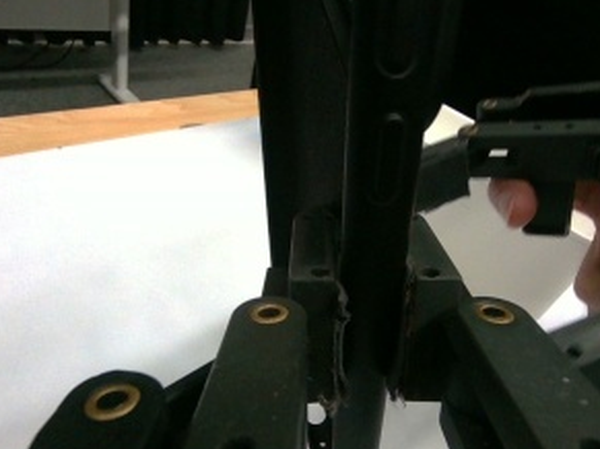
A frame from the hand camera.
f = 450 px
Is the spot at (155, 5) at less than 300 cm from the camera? Yes
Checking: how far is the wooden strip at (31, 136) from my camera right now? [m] 0.409
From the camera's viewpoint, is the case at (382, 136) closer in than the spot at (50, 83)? Yes
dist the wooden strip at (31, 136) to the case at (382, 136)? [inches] 17.0
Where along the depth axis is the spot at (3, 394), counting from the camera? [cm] 20.8
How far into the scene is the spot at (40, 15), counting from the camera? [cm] 150.3
